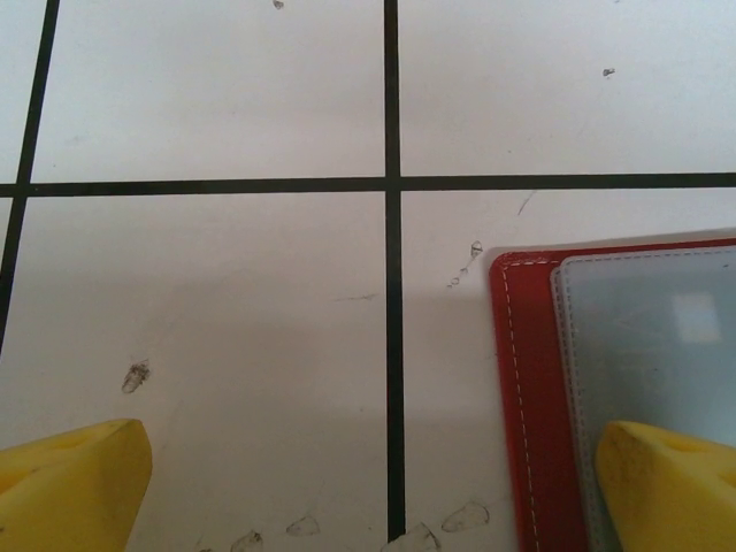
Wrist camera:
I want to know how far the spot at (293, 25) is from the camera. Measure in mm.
128

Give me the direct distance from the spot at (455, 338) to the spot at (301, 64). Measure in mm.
85

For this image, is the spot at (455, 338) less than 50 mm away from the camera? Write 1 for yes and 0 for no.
0

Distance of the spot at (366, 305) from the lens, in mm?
111

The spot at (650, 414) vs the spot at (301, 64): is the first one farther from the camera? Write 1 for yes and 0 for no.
0

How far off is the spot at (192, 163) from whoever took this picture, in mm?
121

